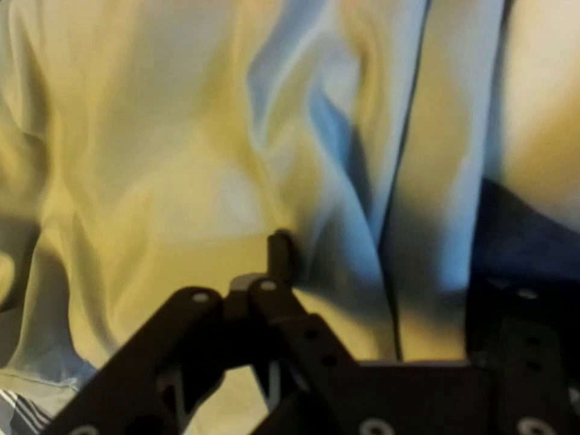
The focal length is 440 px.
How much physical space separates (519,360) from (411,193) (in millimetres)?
53

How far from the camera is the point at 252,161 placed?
14.7 centimetres

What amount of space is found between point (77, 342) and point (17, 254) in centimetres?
6.2

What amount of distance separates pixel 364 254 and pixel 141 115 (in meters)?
0.094

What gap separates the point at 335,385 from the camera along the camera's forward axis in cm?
7.9

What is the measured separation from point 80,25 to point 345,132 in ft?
0.322

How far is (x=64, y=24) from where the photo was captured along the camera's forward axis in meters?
0.149

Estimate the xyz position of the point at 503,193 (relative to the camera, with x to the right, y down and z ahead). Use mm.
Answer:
(57, -7, 124)

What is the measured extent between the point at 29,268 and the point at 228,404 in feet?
0.482

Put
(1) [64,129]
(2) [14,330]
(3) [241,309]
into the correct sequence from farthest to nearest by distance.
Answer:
(2) [14,330]
(1) [64,129]
(3) [241,309]

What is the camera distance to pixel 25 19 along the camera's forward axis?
15.8 cm

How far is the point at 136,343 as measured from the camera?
98mm

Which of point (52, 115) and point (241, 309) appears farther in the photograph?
point (52, 115)

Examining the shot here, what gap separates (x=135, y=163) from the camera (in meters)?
0.173

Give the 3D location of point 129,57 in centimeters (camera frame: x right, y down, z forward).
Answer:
(-5.4, -5.4, 14.7)

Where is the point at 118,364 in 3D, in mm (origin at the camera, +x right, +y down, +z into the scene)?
(-36, 31, 91)

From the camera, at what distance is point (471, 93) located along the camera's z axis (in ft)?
0.376

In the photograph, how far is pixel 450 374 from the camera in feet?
0.312

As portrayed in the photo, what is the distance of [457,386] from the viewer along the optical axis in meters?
0.091

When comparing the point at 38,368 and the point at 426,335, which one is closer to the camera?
the point at 426,335

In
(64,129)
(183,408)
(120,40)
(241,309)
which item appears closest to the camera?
(183,408)

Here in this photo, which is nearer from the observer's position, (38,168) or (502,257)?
(502,257)

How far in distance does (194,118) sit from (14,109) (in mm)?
96
